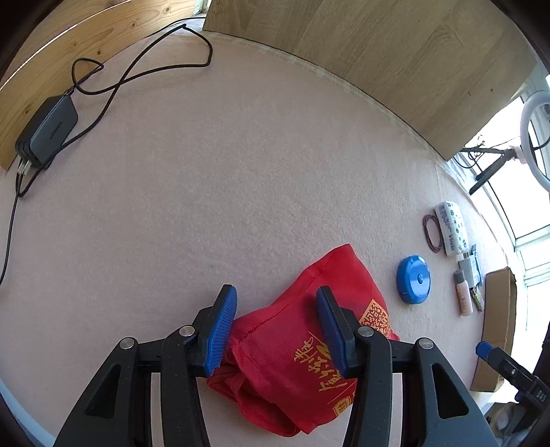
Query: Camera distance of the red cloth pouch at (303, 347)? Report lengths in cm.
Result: 9.5 cm
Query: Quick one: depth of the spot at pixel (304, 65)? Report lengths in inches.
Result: 9.9 in
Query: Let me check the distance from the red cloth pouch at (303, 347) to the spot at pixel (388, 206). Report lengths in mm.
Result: 174 mm
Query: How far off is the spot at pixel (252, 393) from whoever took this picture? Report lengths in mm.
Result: 87 mm
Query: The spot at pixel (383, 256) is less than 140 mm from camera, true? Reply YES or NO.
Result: NO
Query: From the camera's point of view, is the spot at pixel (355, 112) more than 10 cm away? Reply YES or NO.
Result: YES
